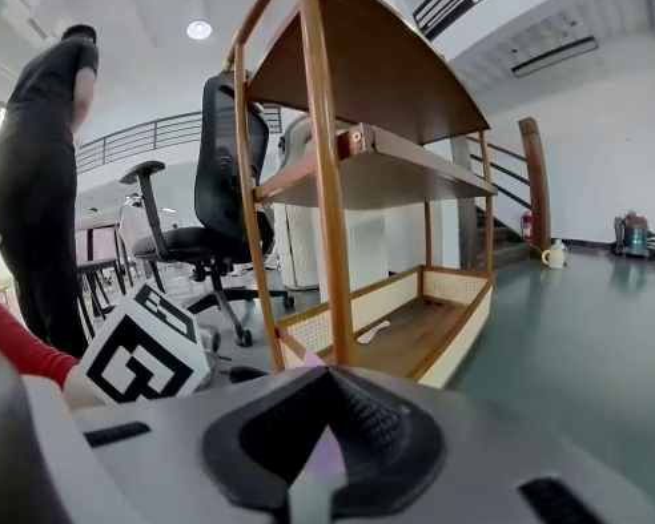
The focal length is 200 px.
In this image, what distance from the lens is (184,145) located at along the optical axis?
3534mm

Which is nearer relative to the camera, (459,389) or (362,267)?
(459,389)

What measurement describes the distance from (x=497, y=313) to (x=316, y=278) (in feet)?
3.212

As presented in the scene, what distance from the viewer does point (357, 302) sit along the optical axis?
55.0 centimetres

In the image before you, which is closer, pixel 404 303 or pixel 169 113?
pixel 404 303

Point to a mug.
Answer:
(554,254)

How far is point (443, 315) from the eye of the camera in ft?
2.050

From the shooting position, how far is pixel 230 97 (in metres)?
0.617

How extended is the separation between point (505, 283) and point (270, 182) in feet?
4.062

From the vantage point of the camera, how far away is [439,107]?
0.373 metres

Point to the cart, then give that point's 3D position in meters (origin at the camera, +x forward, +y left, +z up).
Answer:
[368, 132], at (0.142, -0.032, 0.103)

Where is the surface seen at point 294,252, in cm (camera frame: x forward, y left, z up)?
(125.0, 20.5, 6.3)

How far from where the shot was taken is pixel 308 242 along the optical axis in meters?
1.243

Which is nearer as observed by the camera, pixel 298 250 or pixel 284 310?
pixel 284 310

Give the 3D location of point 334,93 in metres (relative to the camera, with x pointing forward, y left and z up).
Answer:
(0.337, -0.014, 0.337)

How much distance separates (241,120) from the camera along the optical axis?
0.298 meters

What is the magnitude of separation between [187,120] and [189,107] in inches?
13.63

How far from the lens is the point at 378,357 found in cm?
47.2

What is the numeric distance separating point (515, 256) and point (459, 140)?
1091mm
